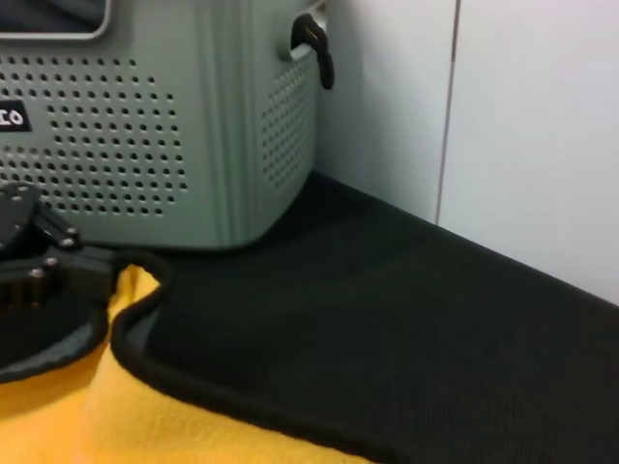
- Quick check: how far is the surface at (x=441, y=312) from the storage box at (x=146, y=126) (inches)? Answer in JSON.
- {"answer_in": 8.6}
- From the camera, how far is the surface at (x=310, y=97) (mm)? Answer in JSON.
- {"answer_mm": 509}
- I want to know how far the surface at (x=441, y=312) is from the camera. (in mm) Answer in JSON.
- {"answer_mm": 371}
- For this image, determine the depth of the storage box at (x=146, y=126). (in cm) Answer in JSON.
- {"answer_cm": 36.8}
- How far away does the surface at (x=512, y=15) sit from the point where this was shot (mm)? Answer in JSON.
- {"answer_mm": 415}
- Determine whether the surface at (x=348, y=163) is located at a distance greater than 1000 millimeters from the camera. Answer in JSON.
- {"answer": false}
